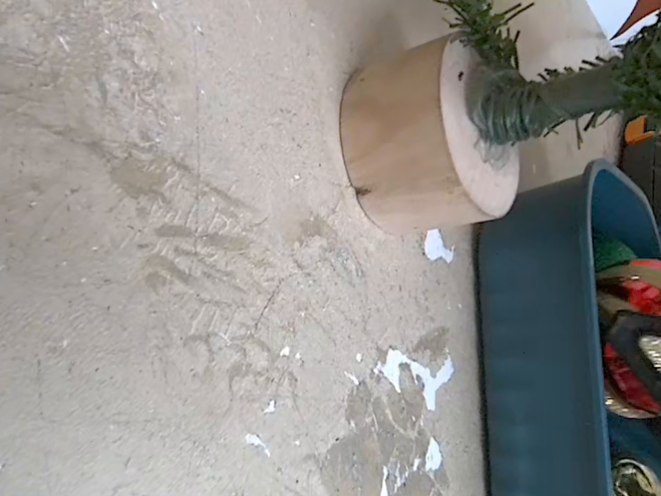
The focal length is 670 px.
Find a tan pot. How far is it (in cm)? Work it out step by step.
Pixel: (425, 173)
Endpoints: (392, 59), (455, 225)
Apparent span = sqrt((455 - 392)**2 + (225 - 59)**2) = 178 px
Physical span ~ 6.9 cm
Distance from the camera = focal length * physical span / apparent span = 670 * 6.9 / 178 = 26.0 cm
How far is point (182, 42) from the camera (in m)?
0.22
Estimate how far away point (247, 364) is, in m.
0.23
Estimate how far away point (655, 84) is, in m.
0.22
